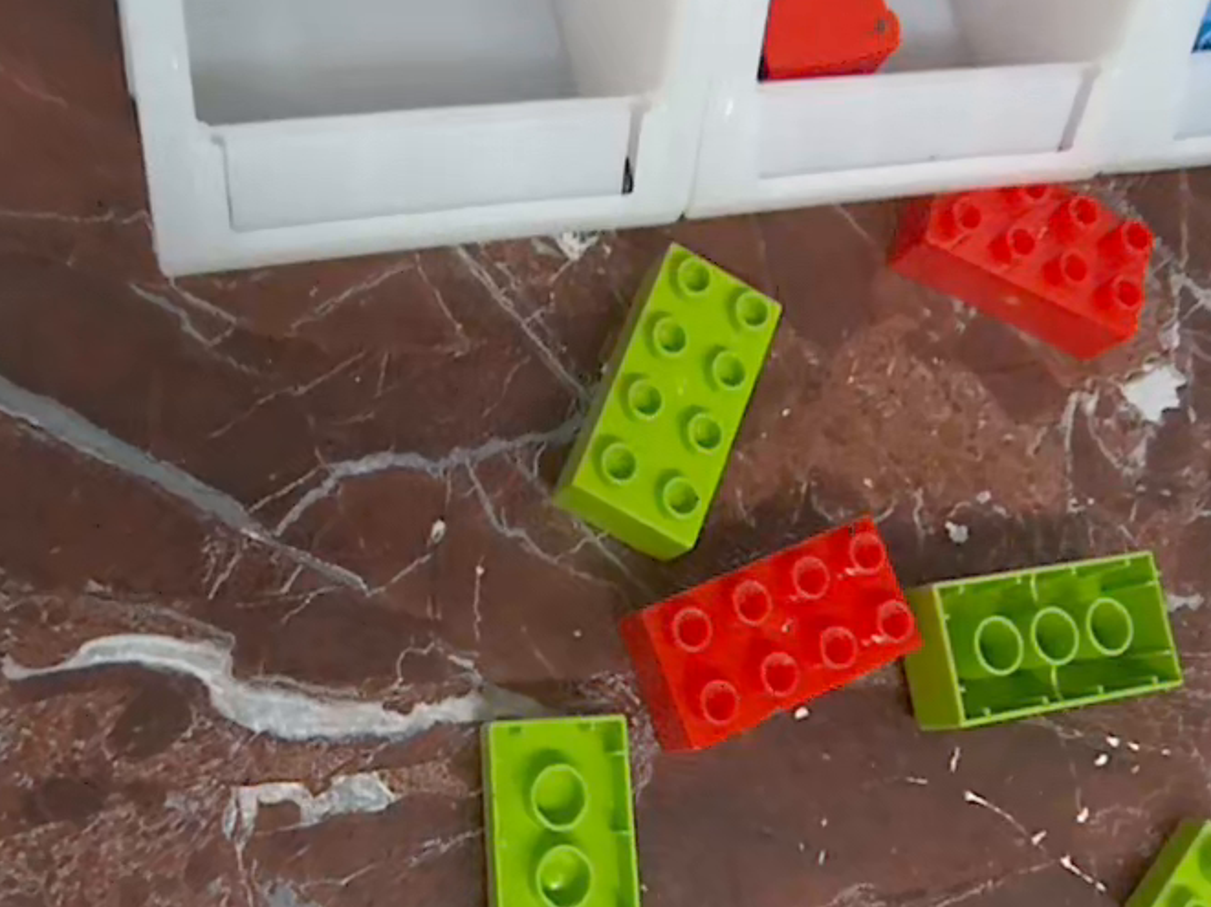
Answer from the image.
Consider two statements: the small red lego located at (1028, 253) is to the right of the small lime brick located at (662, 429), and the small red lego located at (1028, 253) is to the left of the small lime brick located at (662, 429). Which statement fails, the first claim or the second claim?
the second claim
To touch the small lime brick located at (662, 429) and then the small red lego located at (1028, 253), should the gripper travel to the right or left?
right
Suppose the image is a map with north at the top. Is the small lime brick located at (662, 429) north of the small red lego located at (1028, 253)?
no
